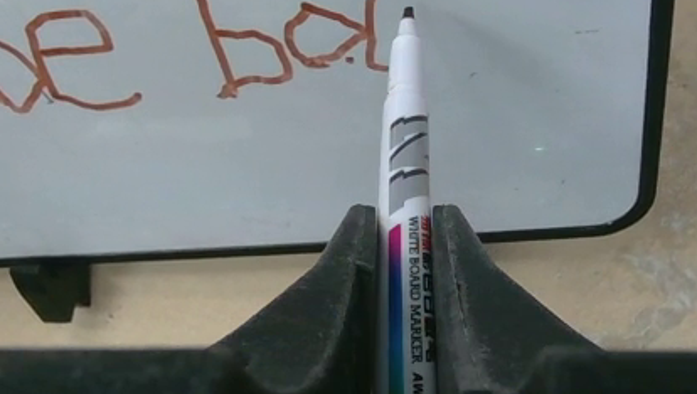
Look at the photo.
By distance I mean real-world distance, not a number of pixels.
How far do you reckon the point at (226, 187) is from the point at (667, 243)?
roughly 17.5 cm

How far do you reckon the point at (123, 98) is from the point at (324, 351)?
roughly 18.5 cm

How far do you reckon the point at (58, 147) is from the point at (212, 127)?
roughly 5.6 cm

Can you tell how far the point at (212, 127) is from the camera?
roughly 25.0 cm

